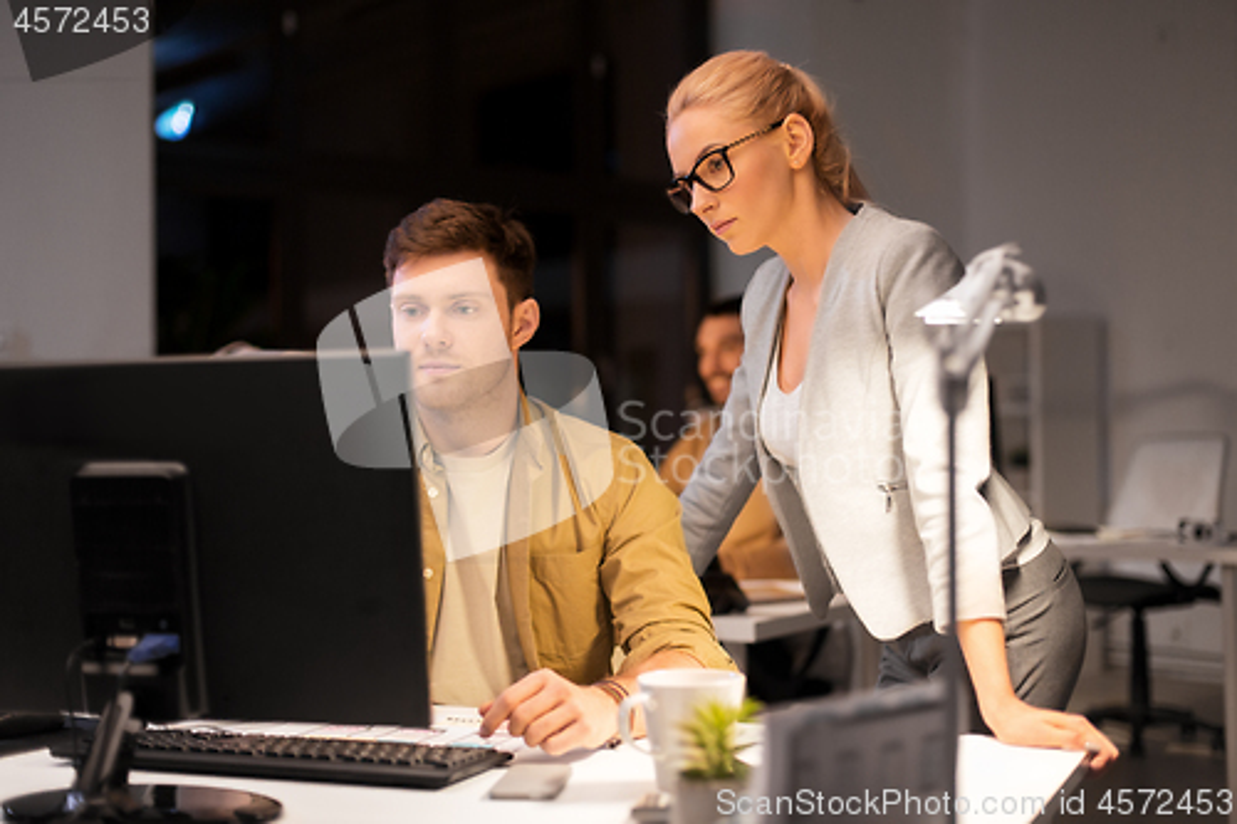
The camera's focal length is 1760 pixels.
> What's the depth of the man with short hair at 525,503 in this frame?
2.07 metres
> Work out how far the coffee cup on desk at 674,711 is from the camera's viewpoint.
1.49 metres
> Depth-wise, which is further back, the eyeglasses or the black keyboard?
the eyeglasses
